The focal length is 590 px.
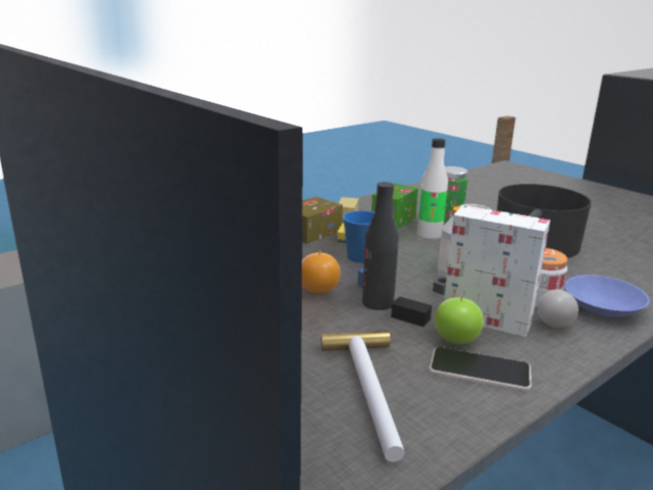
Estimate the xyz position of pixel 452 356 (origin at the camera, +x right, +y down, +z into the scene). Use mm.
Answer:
(198, 176, 939)

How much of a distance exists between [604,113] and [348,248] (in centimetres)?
114.6

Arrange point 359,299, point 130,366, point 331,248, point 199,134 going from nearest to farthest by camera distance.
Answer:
1. point 199,134
2. point 130,366
3. point 359,299
4. point 331,248

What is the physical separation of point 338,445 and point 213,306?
13.29 inches

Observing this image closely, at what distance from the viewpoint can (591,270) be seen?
127.5 cm

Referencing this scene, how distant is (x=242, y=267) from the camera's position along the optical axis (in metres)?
0.458

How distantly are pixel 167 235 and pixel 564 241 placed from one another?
3.294 ft

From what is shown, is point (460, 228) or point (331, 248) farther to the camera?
point (331, 248)

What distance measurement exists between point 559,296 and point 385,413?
1.384 feet

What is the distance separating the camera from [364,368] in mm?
876

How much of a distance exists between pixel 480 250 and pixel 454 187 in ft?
1.480

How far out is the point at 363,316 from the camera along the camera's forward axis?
3.496 ft

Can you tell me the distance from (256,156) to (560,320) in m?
0.777

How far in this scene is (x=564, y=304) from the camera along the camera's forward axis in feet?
3.316

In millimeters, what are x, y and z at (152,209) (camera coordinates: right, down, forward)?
(-168, -34, 570)

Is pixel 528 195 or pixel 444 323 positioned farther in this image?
pixel 528 195

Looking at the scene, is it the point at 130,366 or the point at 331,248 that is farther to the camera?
the point at 331,248

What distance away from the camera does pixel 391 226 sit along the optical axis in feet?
3.405

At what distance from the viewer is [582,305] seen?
1.080 m

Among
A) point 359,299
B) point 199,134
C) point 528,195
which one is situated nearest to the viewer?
point 199,134

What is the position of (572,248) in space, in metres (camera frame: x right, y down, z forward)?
(0.545, 0.008, 1.324)

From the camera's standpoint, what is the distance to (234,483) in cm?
57.1

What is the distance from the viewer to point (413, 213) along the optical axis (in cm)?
153.2
